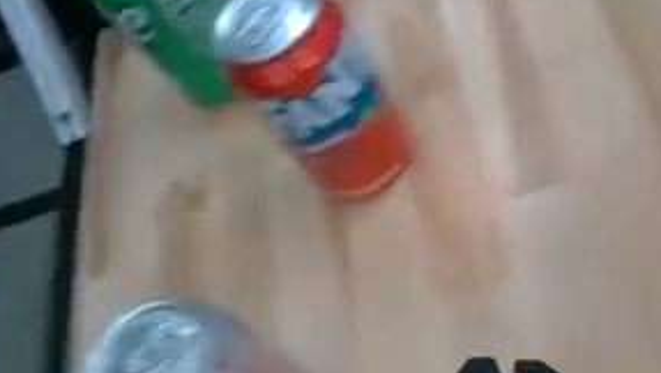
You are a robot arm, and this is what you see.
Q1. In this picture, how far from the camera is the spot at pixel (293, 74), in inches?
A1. 14.1in.

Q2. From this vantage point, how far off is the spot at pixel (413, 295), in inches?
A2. 15.5in.

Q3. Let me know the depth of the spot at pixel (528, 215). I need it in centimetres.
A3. 38.8cm.

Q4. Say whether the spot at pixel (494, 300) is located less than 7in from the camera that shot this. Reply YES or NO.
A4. NO.

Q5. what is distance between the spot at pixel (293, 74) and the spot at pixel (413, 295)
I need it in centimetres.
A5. 12.9cm.

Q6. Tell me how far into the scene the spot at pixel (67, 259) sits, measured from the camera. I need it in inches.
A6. 20.6in.

